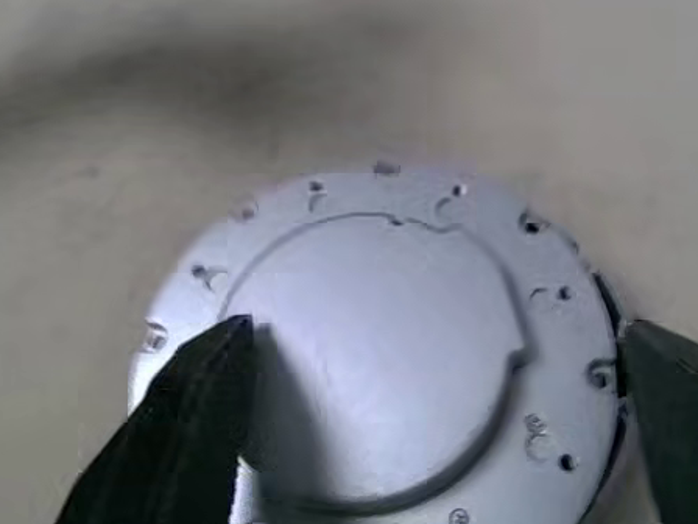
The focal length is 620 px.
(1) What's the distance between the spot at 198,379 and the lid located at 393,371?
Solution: Approx. 3.4cm.
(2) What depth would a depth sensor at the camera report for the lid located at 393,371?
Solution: Approx. 10.0cm.
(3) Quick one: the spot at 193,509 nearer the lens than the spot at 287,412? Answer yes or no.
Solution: Yes.
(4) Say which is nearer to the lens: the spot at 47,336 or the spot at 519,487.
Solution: The spot at 519,487.
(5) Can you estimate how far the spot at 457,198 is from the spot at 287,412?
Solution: Approx. 5.1cm.
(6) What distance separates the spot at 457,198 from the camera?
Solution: Approx. 11.8cm.
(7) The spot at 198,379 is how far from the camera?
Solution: Approx. 7.9cm.
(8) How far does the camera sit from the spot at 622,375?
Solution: Approx. 9.9cm.
